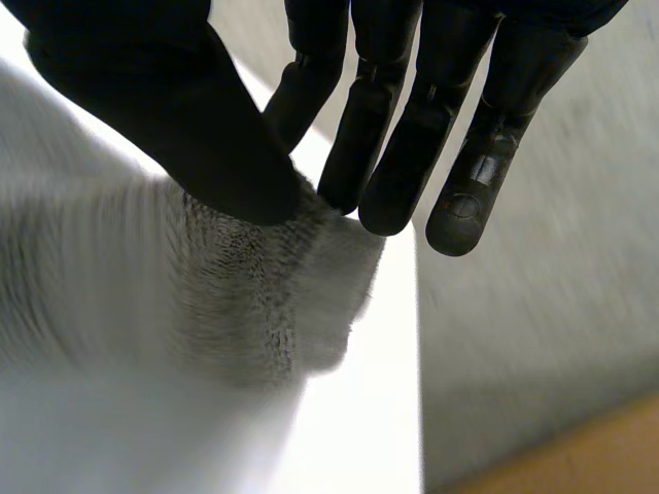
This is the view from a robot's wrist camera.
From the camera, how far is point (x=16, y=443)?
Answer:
Maybe 12.6 centimeters.
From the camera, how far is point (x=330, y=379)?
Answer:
Maybe 21.7 centimeters.
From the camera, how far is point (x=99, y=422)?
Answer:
Maybe 14.2 centimeters.
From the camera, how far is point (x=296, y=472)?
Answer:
Maybe 17.5 centimeters.
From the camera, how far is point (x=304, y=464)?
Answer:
Maybe 18.0 centimeters.
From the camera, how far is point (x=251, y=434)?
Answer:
Maybe 17.2 centimeters.
